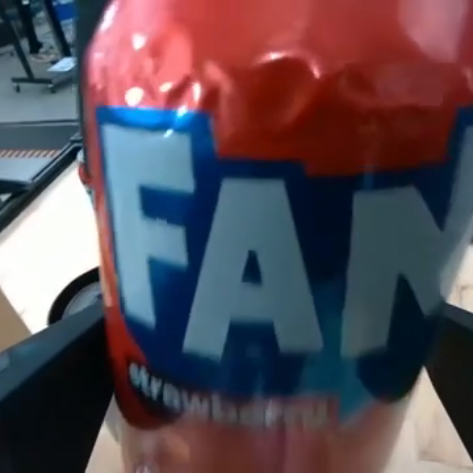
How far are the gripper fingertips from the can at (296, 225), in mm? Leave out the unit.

55

